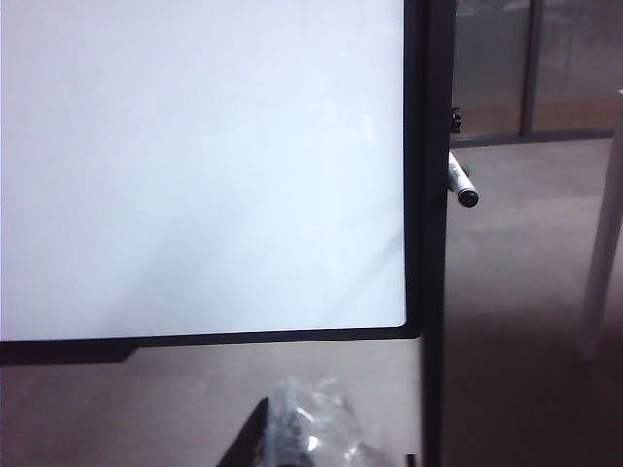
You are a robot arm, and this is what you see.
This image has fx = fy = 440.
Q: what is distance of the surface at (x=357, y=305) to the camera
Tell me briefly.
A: Approximately 47.6 centimeters.
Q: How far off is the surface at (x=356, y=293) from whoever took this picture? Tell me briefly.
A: It's 47.0 centimeters away.
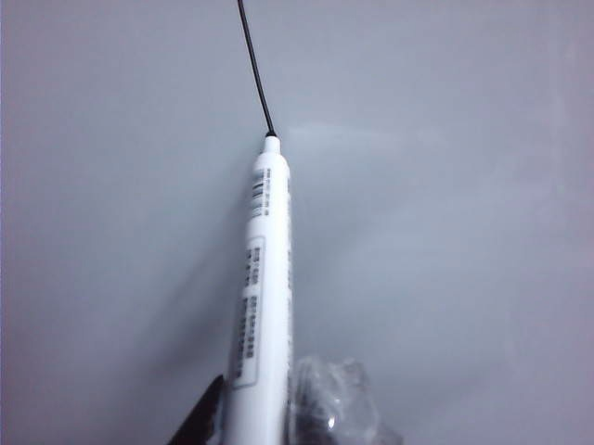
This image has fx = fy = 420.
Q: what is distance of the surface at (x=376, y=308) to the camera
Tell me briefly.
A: Approximately 17.8 centimeters.
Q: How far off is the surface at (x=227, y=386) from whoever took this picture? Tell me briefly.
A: It's 8.9 centimeters away.
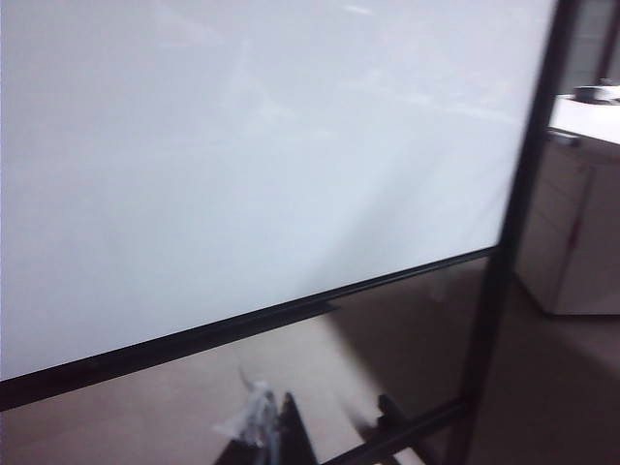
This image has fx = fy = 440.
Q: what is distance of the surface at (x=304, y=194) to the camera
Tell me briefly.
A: Approximately 49.0 centimeters.
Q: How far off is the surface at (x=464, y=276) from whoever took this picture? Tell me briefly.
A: It's 195.6 centimeters away.
